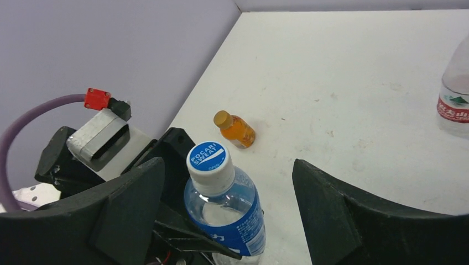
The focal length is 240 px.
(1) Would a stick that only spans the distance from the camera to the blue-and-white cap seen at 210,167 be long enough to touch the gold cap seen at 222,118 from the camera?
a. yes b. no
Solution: b. no
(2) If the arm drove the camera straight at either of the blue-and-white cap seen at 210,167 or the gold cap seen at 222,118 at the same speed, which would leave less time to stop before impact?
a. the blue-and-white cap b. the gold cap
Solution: a. the blue-and-white cap
